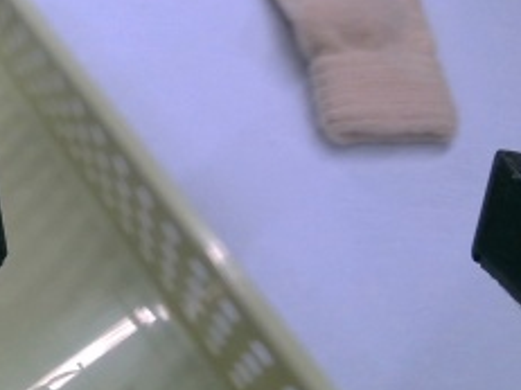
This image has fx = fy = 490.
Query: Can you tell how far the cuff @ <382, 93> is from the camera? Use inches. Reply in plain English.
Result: The cuff @ <382, 93> lies at roughly 10.1 in from the camera.
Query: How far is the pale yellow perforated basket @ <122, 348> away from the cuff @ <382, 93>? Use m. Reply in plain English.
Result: Between the pale yellow perforated basket @ <122, 348> and the cuff @ <382, 93>, the distance is 0.180 m.
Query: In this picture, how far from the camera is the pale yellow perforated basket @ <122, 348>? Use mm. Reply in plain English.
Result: The pale yellow perforated basket @ <122, 348> sits 198 mm from the camera.
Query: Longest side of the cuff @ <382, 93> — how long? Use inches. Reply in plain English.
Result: Along its longest axis, the cuff @ <382, 93> measures 2.9 in.
